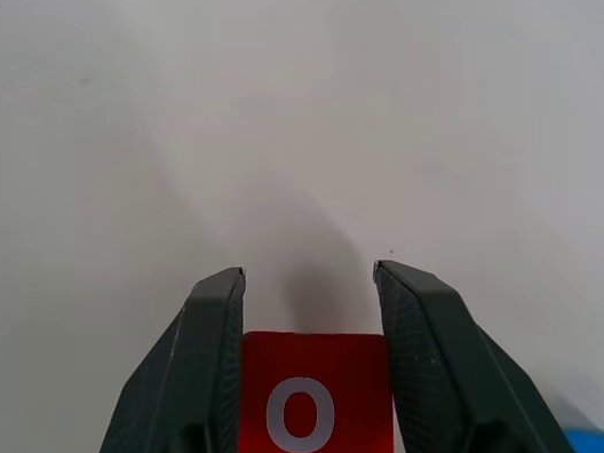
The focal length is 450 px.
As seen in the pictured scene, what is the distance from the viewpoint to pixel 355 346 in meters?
0.093

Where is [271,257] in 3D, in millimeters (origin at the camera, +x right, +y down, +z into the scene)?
(-8, 8, 120)

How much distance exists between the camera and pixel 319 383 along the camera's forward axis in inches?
3.55

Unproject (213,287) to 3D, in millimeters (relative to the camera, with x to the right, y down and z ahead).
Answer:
(-17, 12, 85)

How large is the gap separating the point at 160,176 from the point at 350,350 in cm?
7.0

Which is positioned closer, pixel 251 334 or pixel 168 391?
pixel 168 391

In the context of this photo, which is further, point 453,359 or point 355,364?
point 355,364

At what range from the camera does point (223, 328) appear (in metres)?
0.071

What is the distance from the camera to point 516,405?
0.061m

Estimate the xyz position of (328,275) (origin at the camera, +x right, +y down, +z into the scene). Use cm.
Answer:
(0.7, 1.3, 12.0)

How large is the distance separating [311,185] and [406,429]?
6.8 cm

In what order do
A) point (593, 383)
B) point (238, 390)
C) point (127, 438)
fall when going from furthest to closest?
1. point (593, 383)
2. point (238, 390)
3. point (127, 438)

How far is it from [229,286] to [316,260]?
0.128ft

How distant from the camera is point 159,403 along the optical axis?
0.061m

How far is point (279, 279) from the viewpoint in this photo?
0.388 feet

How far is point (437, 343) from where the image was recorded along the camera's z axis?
0.220ft

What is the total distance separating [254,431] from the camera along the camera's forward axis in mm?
87

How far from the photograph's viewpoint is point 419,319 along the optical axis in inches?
2.89

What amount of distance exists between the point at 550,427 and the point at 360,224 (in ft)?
0.233

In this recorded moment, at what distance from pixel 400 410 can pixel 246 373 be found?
0.031 meters

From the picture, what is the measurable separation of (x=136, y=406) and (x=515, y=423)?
5.2cm

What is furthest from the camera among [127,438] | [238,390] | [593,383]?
[593,383]
